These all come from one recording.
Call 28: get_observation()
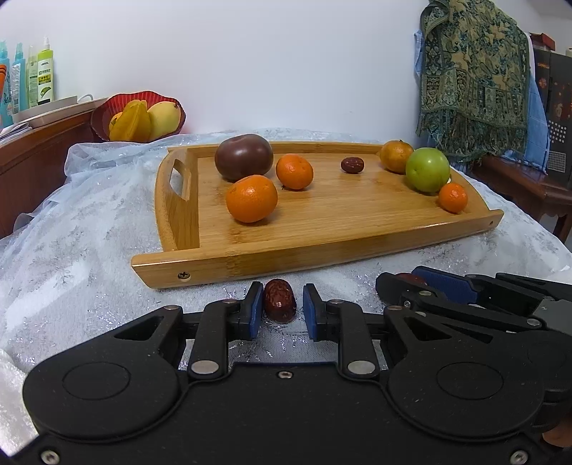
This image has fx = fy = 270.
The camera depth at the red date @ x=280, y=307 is 0.140 metres.
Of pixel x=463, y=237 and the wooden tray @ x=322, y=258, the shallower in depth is the wooden tray @ x=322, y=258.
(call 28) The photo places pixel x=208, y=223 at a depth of 0.218 metres.
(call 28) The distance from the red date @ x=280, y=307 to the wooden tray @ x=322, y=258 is 0.057 metres.
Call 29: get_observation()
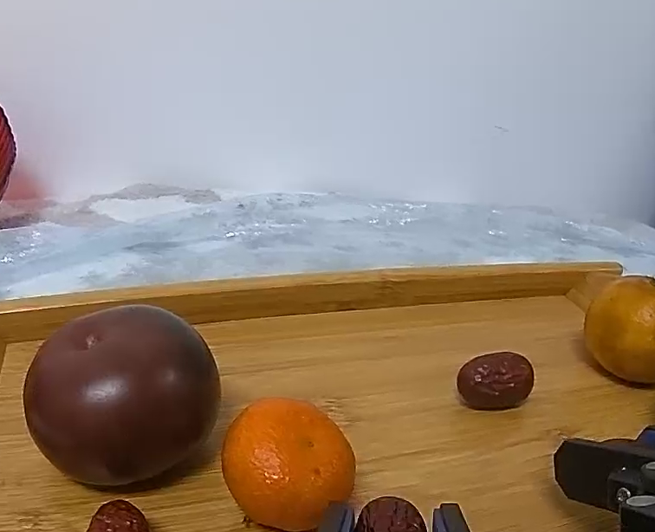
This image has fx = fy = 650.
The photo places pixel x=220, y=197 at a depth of 0.608 metres.
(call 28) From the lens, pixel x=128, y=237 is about 0.205 metres away.
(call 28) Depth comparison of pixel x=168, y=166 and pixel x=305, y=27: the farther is pixel x=305, y=27.
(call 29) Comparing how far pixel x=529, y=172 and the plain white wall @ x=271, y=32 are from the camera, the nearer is the plain white wall @ x=271, y=32.
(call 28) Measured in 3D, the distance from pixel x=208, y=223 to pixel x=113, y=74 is 0.645 metres.
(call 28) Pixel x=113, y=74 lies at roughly 0.525 metres from the camera.
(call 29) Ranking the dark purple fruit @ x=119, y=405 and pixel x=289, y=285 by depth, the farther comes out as pixel x=289, y=285.
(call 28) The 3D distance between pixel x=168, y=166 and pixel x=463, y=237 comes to 0.316 metres.
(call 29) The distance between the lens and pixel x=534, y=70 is 0.645 metres.
